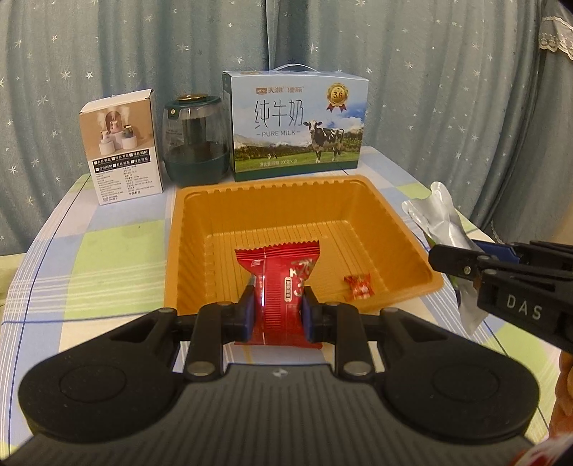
So which is further, the small white product box at (121, 143) or the small red candy at (358, 286)?
=> The small white product box
what is distance of the surface at (367, 158) to the camera
Round it. Write numbers in words.
=> Sixty-three centimetres
Between the red snack packet at (281, 283) and the small red candy at (358, 286), what's the distance? Round it. Write numbers in words.
=> Eighteen centimetres
Is the camera closer to the surface at (74, 331) than to the orange tray at (201, 200)? (yes/no)
=> Yes
What's the depth of the blue milk carton box at (295, 123) in this frame? Round it. Write numbers in words.
=> Forty-seven centimetres
Compute the depth of the checked tablecloth at (107, 258) in camera coordinates. Round it. Write numbers in words.
=> Thirty-two centimetres
